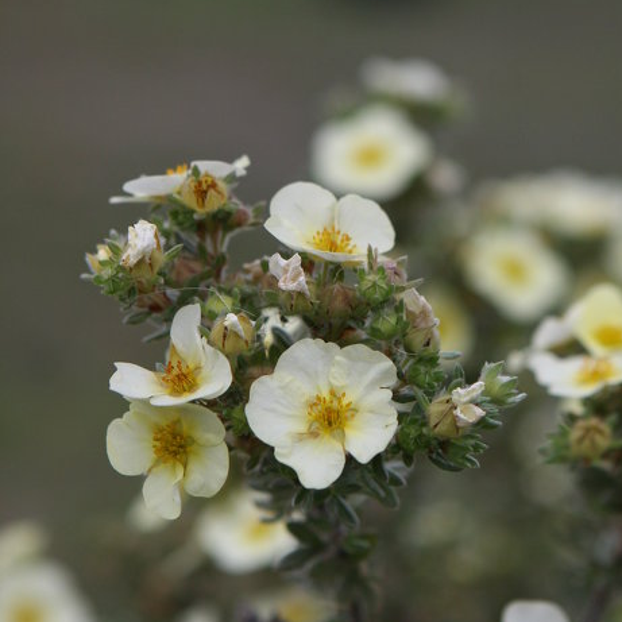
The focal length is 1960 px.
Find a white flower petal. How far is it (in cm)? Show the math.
Location: (313, 460)
Edge pixels: (275, 449), (343, 467)
Size in pixels = √((343 − 275)² + (467 − 449)²) = 70 px
Real size ≈ 1.4 cm
Depth = focal length × real size / size in pixels = 1960 × 1.4 / 70 = 39.2 cm
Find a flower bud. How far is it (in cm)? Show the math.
Location: (420, 323)
Edge pixels: (412, 288), (425, 350)
Size in pixels = √((425 − 412)² + (350 − 288)²) = 63 px
Real size ≈ 1.3 cm
Depth = focal length × real size / size in pixels = 1960 × 1.3 / 63 = 40.4 cm
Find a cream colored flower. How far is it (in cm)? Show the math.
Location: (324, 408)
Edge pixels: (262, 440), (394, 370)
Size in pixels = √((394 − 262)² + (440 − 370)²) = 149 px
Real size ≈ 3.1 cm
Depth = focal length × real size / size in pixels = 1960 × 3.1 / 149 = 40.8 cm
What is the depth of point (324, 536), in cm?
45.6
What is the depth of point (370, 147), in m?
0.626
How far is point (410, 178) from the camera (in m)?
0.622
